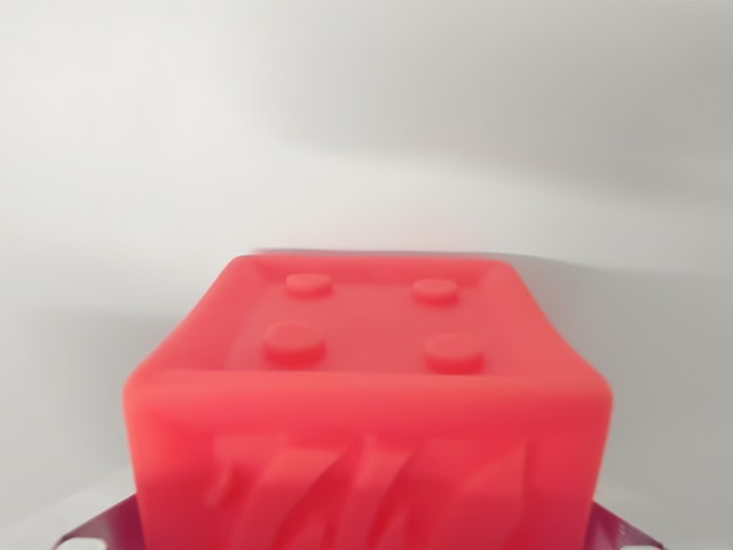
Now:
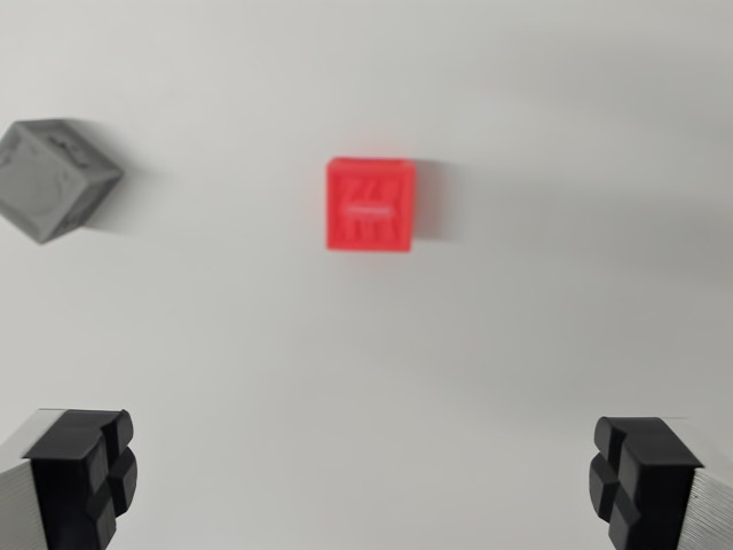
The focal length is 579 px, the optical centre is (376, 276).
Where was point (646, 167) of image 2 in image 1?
out of view
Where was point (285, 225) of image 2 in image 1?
[99, 461]
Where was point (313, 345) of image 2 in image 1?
out of view
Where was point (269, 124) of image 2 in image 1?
[6, 145]
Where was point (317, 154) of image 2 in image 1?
[186, 244]
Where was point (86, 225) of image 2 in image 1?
out of view
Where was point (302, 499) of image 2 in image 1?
out of view
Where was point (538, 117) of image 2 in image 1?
out of view
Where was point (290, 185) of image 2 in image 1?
[101, 343]
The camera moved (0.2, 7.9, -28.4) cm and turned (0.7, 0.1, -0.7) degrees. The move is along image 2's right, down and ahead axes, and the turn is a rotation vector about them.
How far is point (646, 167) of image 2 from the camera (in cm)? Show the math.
In image 1: out of view, so can't triangulate
Estimated depth ≈ 40.2 cm
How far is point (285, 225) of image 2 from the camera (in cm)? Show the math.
In image 1: (99, 461)
Lens distortion: small
With the camera's turn undone = (99, 461) rotated by (-0.7, -0.1, 0.7) degrees = (94, 466)
Shift in y = 466 − 225 = 241 px
Pixels from centre = 466 − 276 = 190 px
Depth = (focal length × move down − pixels from centre × move ahead) ÷ shift = (579 × 7.9 − 190 × (-28.4)) ÷ 241 = (4574.1 − (-5396)) ÷ 241 = 9970.1 ÷ 241 = 41.4 cm
